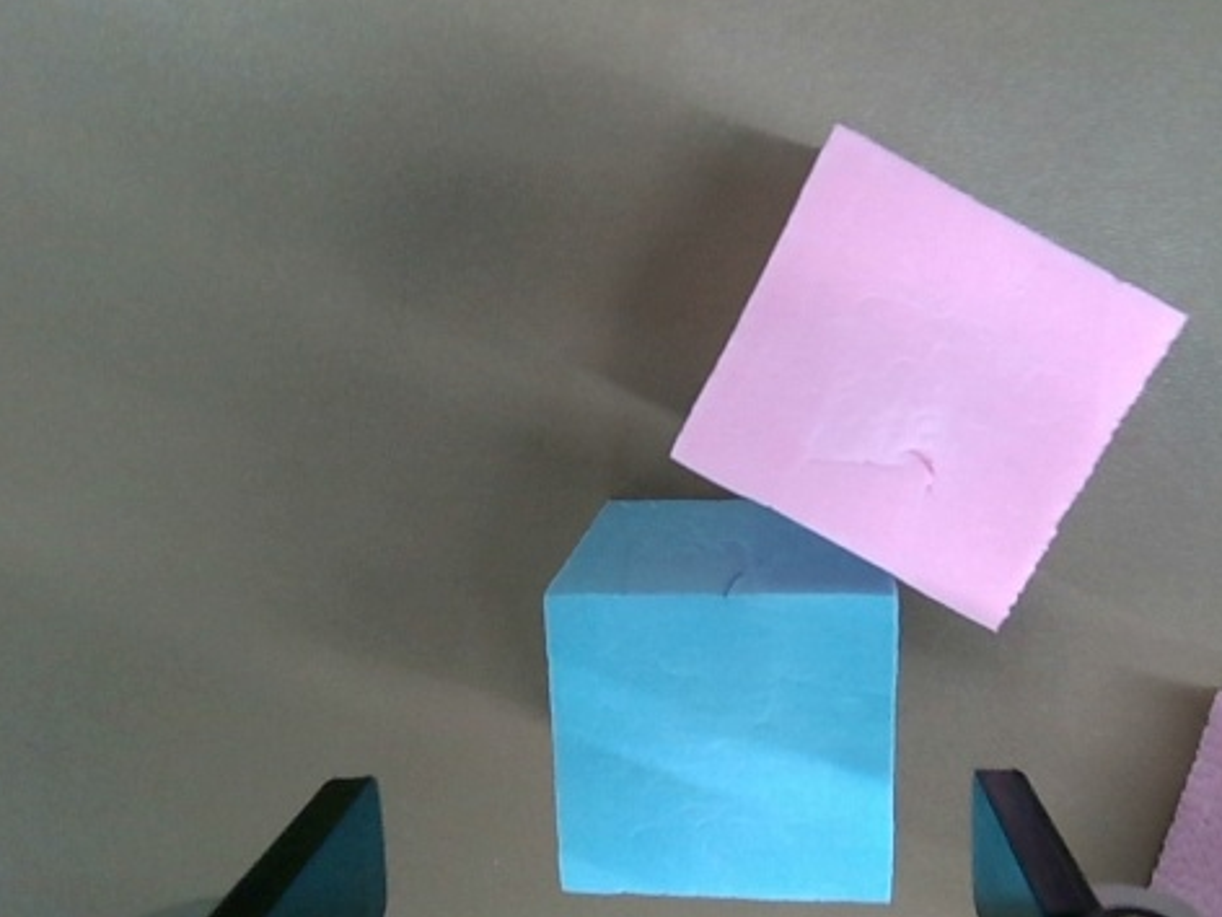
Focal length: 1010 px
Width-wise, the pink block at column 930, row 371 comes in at 6.1 centimetres.
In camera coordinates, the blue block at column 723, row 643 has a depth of 17.3 centimetres.
